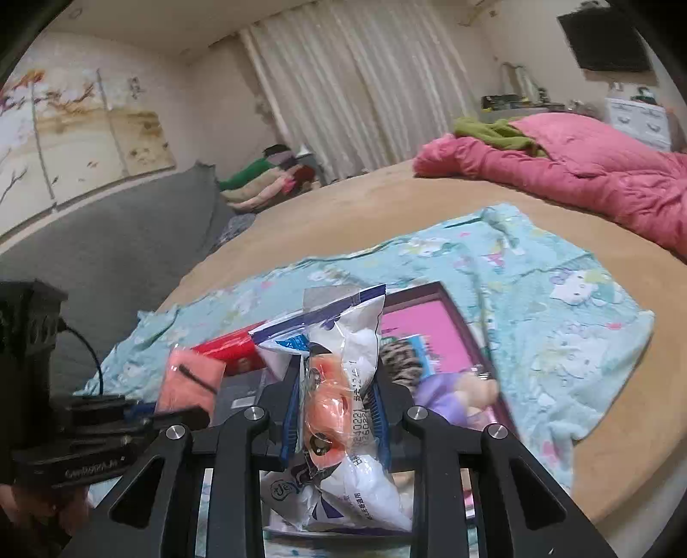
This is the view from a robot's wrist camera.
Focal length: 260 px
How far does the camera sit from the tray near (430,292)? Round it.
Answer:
Roughly 37 centimetres.
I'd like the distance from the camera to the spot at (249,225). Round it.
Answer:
Roughly 157 centimetres.
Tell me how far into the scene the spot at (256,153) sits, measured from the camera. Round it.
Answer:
Roughly 252 centimetres.
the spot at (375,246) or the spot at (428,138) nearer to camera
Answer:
The spot at (375,246).
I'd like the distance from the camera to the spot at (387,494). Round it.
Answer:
Roughly 7 centimetres.
